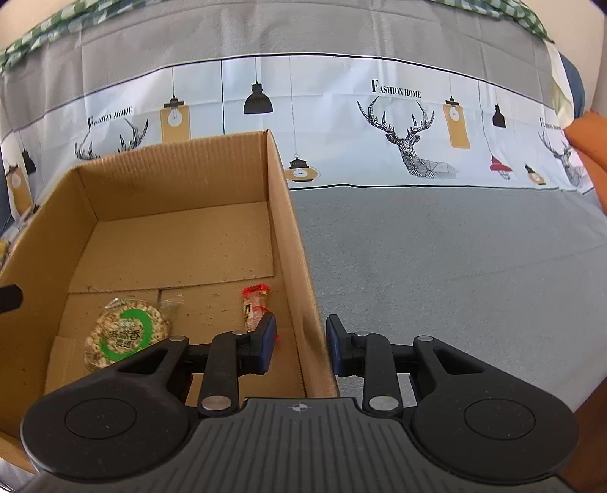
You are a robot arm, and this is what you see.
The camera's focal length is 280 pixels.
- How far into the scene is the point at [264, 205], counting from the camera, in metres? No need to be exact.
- Somewhere near 0.36m.
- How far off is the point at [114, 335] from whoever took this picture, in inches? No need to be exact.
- 8in, roughly.
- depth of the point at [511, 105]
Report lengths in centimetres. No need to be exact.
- That's 54cm.
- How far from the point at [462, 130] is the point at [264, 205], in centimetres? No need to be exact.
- Approximately 52cm.
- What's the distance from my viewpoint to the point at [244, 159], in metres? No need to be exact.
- Roughly 0.33m from the viewpoint.
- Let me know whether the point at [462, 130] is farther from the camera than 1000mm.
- no
